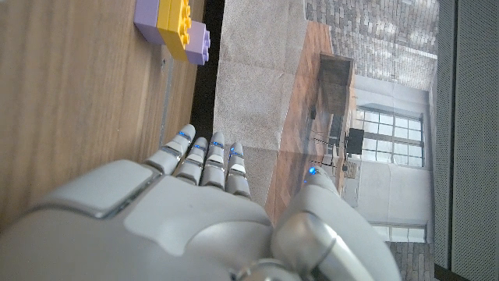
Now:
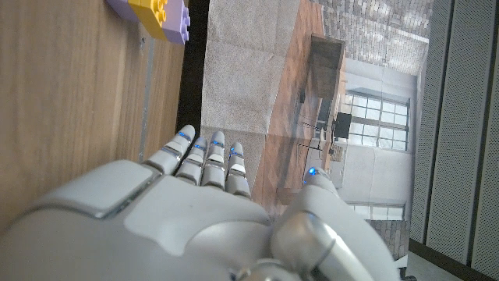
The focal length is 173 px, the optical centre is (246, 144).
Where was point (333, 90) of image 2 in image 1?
[344, 106]
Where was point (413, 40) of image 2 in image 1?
[421, 57]
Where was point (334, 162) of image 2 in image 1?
[348, 179]
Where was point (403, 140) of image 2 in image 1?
[419, 156]
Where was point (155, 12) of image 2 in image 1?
[181, 36]
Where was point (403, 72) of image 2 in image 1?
[413, 87]
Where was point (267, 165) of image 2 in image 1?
[279, 182]
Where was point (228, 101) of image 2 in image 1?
[239, 118]
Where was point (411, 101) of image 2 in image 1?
[424, 116]
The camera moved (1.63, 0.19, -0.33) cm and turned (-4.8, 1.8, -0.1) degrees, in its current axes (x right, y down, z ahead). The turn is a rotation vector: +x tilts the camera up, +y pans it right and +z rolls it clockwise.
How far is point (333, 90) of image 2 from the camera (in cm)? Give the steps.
Match in image 1: (344, 106)
Lens distortion: small
Corrected for the turn = (344, 106) rotated by (4.8, -1.8, 0.1) degrees = (339, 91)
Disparity in x = 339 - 333 = 6 px, too small to triangulate
Depth ≈ 56.1 cm
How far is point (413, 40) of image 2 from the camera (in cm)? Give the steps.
Match in image 1: (421, 57)
Lens distortion: small, but non-square pixels can throw off triangulation
Depth ≈ 61.5 cm
